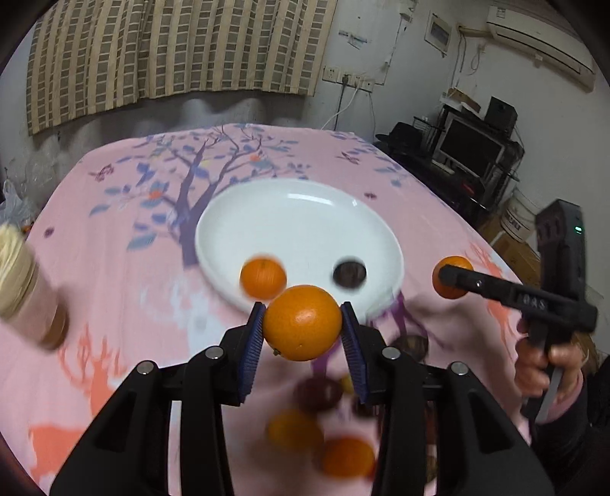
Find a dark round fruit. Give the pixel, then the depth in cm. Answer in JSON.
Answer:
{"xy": [349, 274], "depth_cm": 25.0}

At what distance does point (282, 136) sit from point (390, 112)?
1.023 meters

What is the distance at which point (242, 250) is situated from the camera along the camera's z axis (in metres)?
0.278

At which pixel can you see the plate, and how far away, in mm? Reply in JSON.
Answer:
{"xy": [305, 214], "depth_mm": 352}

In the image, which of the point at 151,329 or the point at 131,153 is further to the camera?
the point at 131,153

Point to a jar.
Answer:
(23, 282)

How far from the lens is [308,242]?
313mm

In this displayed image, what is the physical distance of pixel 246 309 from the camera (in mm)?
193

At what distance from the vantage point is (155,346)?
174mm

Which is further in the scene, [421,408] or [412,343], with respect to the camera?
[412,343]

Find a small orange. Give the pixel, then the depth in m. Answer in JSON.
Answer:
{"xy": [263, 277], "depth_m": 0.211}

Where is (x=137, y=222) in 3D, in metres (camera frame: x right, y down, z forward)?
(-0.240, -0.042, 0.280)

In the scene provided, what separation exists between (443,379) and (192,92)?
3.808 ft

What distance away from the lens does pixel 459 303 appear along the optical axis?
280mm

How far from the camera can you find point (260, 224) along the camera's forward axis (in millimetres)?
318

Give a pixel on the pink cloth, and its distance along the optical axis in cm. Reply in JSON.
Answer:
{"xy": [114, 268], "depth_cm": 21.7}

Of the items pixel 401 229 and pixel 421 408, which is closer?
pixel 421 408

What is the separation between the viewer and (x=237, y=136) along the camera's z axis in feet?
1.786

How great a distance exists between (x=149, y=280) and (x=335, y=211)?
0.926ft

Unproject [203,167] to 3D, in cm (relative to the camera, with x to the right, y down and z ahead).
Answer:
(-19.4, -16.4, 41.3)

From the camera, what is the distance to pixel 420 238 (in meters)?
0.374

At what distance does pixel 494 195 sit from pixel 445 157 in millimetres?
493
